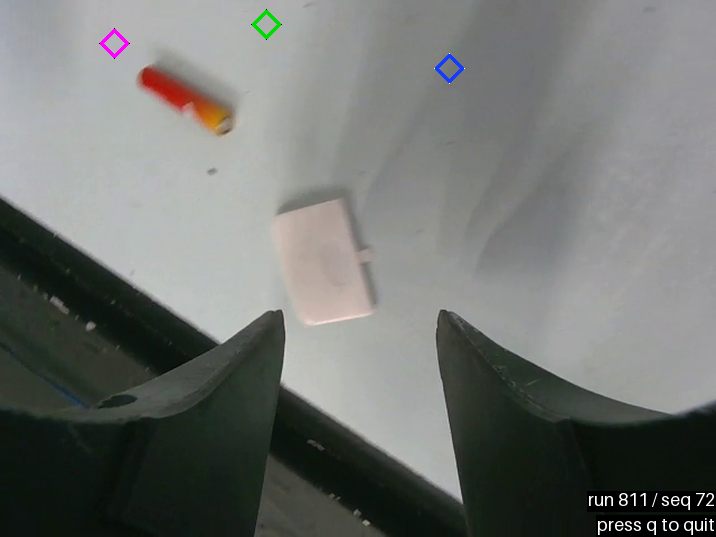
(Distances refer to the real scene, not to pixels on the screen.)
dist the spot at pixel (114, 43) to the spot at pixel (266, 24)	7.8 cm.
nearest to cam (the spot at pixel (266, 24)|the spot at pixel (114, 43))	The spot at pixel (266, 24).
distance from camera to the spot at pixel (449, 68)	14.4 cm.
